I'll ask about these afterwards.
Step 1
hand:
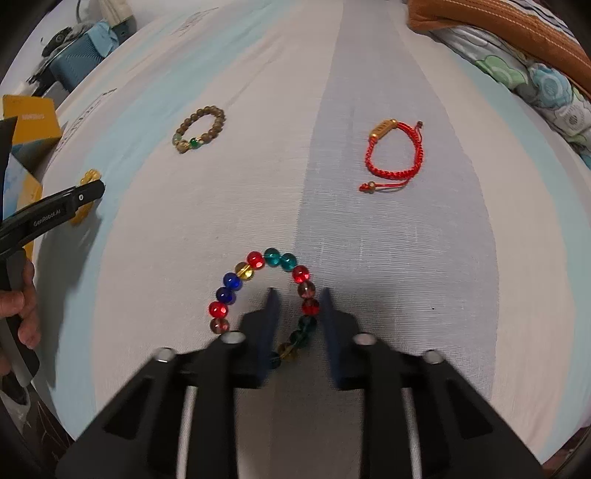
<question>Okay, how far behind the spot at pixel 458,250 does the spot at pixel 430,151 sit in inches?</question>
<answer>1.4 in</answer>
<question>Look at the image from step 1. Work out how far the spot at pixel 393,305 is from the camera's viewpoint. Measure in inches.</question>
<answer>4.7 in</answer>
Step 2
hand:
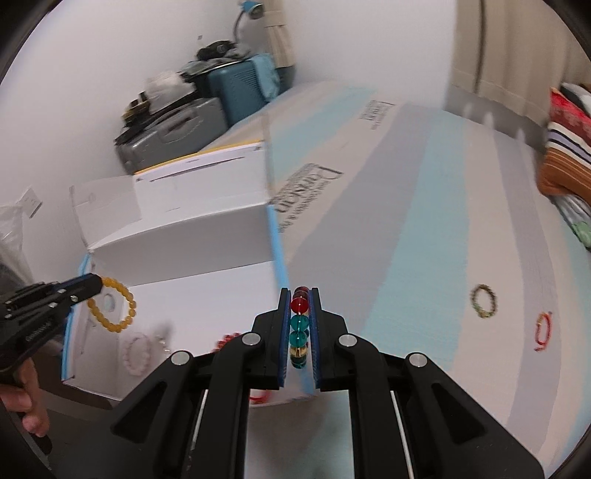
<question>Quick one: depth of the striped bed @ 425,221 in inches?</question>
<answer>16.3 in</answer>
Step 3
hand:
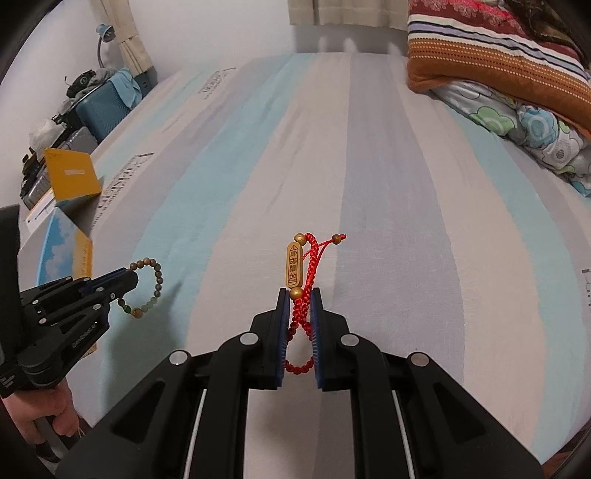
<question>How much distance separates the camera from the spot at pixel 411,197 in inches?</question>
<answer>11.6 in</answer>
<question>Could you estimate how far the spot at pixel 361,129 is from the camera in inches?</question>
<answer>16.3 in</answer>
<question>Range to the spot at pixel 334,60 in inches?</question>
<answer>26.3 in</answer>
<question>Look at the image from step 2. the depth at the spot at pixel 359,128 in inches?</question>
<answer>28.2 in</answer>
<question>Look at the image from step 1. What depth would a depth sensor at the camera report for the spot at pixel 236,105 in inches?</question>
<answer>7.7 in</answer>
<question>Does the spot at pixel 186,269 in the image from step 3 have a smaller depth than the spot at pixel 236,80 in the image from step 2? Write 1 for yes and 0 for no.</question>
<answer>1</answer>
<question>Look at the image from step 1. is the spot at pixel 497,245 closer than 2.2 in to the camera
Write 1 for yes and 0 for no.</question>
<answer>0</answer>
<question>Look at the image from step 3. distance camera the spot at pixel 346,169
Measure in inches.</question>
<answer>13.4 in</answer>
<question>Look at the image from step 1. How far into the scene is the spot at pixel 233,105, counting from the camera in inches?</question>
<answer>7.7 in</answer>
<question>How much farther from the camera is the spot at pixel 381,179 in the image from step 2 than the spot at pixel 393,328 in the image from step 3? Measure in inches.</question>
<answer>12.4 in</answer>
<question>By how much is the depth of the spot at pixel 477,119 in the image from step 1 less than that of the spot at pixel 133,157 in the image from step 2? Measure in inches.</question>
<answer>15.2 in</answer>
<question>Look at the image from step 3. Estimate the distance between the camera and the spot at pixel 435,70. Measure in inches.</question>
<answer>16.7 in</answer>
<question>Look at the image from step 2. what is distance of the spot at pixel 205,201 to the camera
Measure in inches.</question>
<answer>19.5 in</answer>
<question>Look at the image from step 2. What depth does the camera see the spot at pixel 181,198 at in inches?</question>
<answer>19.0 in</answer>
